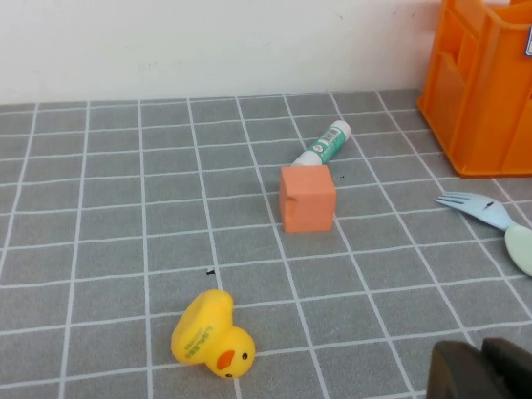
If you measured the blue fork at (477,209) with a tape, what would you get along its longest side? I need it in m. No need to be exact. It's about 0.06m long.
